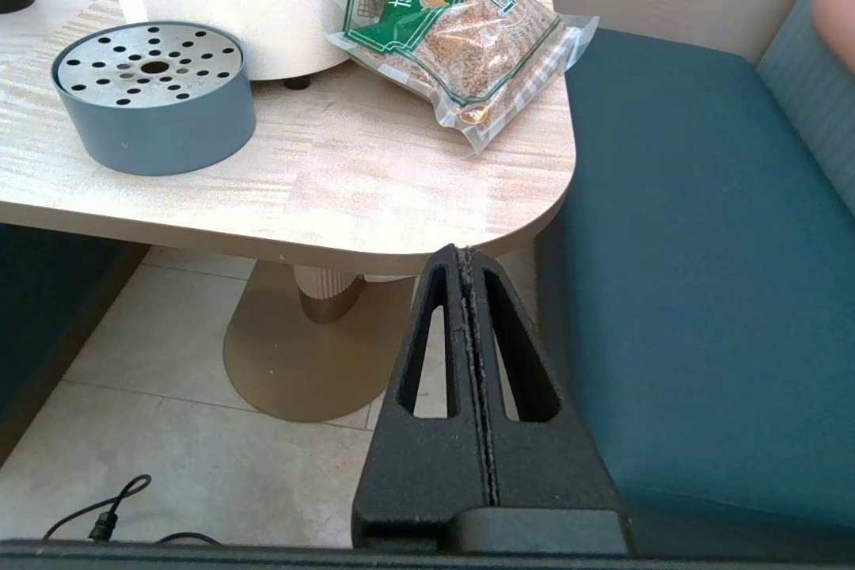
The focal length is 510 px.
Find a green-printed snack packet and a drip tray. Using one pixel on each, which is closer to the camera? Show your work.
Green-printed snack packet: at (458, 47), depth: about 36.2 cm
Drip tray: at (155, 95), depth: about 31.3 cm
Comparison: 31.3 < 36.2
Closer: drip tray
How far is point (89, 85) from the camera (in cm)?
31.4
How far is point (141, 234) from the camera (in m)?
0.31
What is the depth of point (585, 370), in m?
0.64
